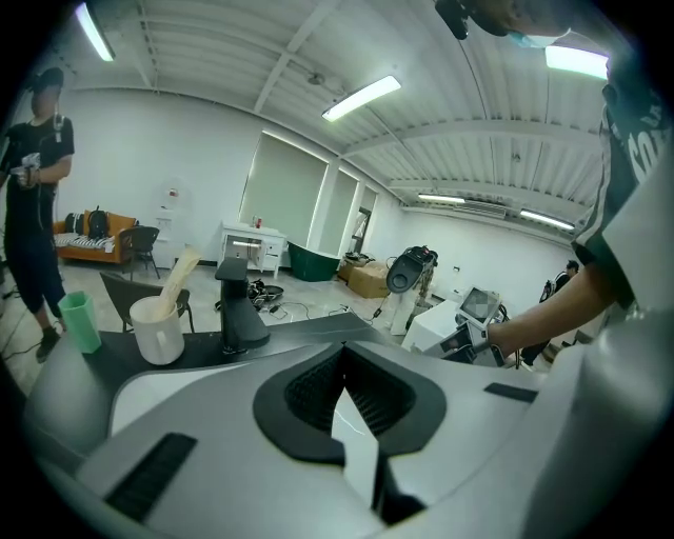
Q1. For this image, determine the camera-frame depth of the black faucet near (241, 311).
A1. 0.22m

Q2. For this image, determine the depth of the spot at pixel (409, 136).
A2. 1.92m

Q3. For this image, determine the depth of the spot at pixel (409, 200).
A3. 4.96m

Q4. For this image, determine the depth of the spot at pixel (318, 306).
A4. 2.19m

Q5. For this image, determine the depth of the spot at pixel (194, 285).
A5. 1.64m

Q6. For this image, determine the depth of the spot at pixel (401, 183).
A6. 3.89m

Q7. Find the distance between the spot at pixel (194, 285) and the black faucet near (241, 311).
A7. 2.26m

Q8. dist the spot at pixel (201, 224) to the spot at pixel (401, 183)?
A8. 4.62m

